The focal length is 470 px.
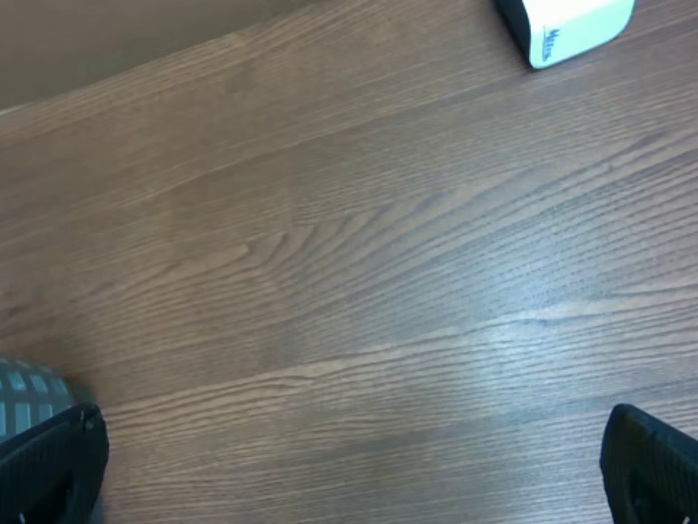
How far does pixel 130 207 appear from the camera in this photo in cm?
49.5

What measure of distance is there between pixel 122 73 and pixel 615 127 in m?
0.528

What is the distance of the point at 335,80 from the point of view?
1.580 feet

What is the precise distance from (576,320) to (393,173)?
200mm

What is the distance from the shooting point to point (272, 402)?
0.404 metres

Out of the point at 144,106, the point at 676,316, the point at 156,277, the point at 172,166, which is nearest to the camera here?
the point at 676,316

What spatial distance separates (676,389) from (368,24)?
1.417 ft

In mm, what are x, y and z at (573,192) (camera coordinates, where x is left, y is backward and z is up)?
(-189, -397, 58)

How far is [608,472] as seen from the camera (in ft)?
0.271

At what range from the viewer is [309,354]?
0.409 metres

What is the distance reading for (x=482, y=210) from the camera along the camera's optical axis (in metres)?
0.410

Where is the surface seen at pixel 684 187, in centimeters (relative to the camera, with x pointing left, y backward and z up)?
(-27.0, -37.8, 6.0)

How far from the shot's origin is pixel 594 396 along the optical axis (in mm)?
351

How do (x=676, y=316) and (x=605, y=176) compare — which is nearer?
(x=676, y=316)

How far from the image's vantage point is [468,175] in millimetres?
421

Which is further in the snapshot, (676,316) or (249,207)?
(249,207)

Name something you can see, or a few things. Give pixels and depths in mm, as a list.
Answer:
- white barcode scanner [563,22]: 387 mm

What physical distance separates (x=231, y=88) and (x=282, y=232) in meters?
0.183
